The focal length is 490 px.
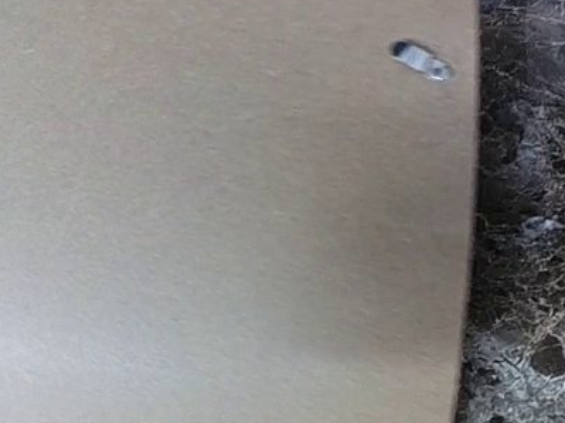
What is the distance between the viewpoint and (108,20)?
193mm

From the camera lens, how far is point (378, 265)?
160 mm

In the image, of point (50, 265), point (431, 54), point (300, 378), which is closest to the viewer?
point (431, 54)

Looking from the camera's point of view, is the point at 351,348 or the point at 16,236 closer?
the point at 351,348

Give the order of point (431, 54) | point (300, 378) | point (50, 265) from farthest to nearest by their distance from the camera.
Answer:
point (50, 265) → point (300, 378) → point (431, 54)

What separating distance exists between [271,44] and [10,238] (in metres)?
0.16

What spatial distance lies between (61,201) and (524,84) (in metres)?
0.21

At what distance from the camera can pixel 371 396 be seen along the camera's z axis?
164 millimetres

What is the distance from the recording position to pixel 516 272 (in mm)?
186

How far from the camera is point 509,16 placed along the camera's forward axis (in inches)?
7.95

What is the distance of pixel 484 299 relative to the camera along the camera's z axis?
0.630 ft

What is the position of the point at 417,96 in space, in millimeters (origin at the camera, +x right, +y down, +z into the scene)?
(44, -38, 154)

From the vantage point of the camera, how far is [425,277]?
0.15 meters

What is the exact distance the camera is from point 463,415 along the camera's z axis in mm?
188

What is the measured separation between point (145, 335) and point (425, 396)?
0.11 meters

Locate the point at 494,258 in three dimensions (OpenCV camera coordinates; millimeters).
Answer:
(90, 20, 192)

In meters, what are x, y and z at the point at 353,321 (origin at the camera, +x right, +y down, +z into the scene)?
(0.024, 0.038, 0.164)

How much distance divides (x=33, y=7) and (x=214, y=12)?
108 millimetres

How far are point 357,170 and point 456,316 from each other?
0.195 ft

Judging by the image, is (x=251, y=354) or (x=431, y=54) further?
(x=251, y=354)

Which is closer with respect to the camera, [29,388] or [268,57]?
[268,57]

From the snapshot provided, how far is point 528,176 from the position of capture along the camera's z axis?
0.19m

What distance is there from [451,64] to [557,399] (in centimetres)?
13.9
